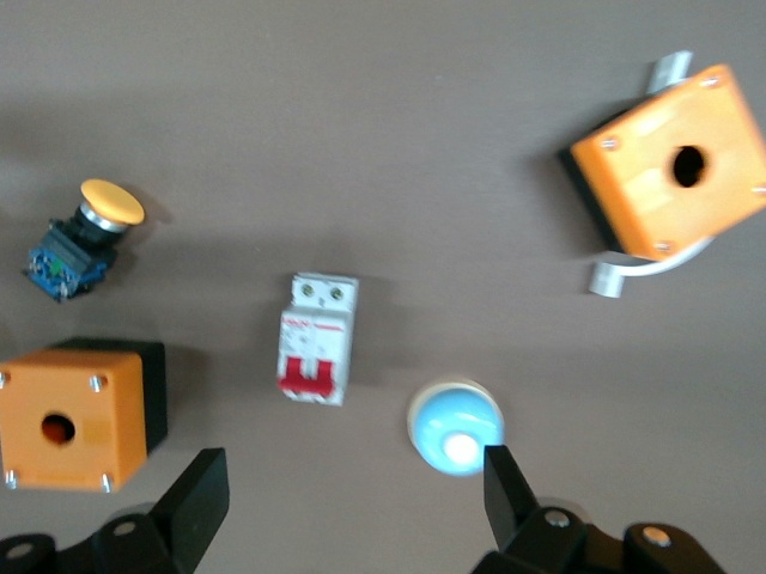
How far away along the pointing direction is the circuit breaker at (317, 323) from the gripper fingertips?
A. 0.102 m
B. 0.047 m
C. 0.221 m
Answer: A.
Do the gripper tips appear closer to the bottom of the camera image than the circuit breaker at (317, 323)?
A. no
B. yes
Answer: B.
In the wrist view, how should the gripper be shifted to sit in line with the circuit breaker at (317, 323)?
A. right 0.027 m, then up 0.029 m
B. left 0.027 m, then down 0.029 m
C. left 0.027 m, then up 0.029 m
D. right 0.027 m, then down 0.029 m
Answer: C.
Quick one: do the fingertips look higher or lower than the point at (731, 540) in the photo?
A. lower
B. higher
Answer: B.
